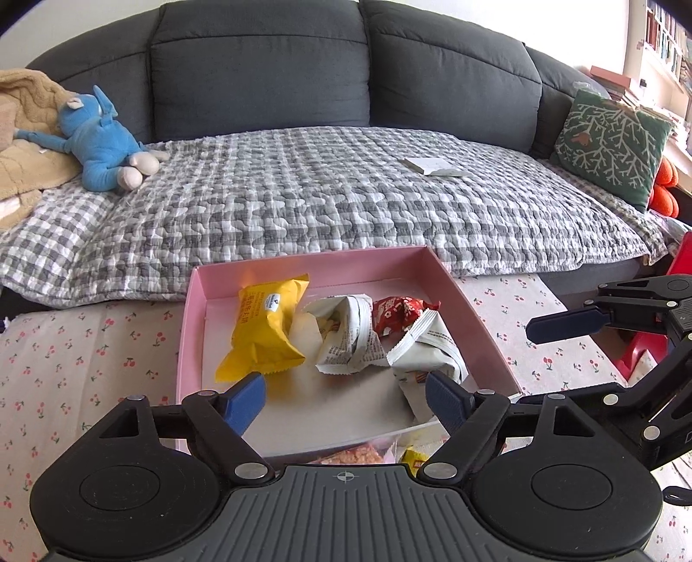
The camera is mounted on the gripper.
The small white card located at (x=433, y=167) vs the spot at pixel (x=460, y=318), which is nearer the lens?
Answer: spot at pixel (x=460, y=318)
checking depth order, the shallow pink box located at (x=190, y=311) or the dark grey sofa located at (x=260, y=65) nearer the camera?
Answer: shallow pink box
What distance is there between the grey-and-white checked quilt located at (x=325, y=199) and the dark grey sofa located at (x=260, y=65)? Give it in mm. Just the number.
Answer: 511
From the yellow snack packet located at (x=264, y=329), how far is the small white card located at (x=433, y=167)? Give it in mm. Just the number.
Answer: 387
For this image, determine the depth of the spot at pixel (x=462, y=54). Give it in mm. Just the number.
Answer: 680
